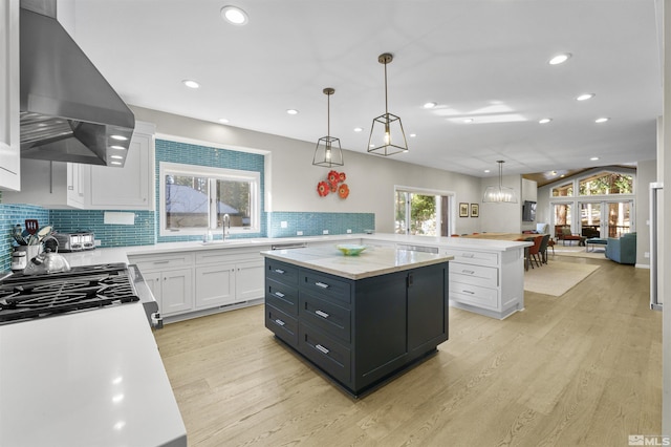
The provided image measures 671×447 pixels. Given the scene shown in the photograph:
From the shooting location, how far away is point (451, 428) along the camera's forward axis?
1729mm

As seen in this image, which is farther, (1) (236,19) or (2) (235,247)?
(2) (235,247)

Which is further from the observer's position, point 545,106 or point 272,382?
point 545,106

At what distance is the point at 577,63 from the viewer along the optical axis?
8.43ft

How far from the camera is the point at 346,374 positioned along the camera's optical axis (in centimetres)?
202

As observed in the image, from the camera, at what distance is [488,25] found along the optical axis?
6.79 ft

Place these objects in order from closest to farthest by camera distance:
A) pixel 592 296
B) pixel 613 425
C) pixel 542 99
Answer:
1. pixel 613 425
2. pixel 542 99
3. pixel 592 296

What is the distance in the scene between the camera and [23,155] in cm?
163

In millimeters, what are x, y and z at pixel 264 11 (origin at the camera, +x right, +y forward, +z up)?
(-467, 1920, 1402)

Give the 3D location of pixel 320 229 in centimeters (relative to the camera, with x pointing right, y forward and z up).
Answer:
(-28, 533, -11)

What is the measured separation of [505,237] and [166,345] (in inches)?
266

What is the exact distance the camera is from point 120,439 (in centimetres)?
46

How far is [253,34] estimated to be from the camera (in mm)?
2158

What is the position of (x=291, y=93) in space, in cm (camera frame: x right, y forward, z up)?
(-48, 320, 143)

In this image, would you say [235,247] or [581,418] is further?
[235,247]

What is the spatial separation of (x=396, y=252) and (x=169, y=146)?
3342 mm

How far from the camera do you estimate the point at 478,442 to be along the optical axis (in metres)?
1.62

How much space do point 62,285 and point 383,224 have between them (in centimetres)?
554

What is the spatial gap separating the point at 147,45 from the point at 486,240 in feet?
14.5

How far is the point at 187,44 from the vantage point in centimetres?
228

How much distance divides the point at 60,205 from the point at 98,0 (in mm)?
1334

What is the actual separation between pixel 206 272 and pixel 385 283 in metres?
2.43

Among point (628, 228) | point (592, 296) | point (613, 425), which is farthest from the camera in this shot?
point (628, 228)
